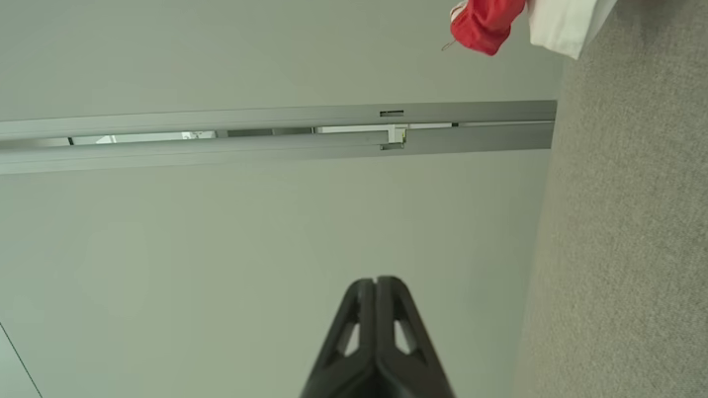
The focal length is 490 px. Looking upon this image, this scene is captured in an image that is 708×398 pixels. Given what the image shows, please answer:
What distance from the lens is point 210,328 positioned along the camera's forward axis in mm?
528

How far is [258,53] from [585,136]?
0.272m

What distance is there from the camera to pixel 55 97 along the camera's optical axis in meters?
0.432

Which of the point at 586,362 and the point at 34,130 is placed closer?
the point at 586,362

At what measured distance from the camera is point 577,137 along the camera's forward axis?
10.27 inches

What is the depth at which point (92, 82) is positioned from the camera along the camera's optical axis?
0.425m

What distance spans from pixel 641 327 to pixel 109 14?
0.429m

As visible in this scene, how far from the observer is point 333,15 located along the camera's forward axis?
1.333 feet

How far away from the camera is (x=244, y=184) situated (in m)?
0.457

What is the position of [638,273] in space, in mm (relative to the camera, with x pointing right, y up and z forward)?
(122, -32, 205)

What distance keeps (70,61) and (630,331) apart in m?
0.450

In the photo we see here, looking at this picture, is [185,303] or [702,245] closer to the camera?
[702,245]

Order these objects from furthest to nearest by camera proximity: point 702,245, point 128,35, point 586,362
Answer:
1. point 128,35
2. point 586,362
3. point 702,245

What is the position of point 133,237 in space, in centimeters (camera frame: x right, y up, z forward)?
(-21.7, -3.8, 48.1)

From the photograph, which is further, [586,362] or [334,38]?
[334,38]

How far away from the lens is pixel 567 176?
0.273 meters

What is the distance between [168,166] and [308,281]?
0.175m

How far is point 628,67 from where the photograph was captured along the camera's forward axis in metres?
0.213

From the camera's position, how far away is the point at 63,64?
16.50 inches

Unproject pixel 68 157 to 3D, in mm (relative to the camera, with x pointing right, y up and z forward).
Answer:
(-264, 38, 457)

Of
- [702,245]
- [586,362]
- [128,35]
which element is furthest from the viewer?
[128,35]

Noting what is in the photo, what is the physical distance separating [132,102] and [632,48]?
0.381 meters

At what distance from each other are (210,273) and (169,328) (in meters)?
0.092
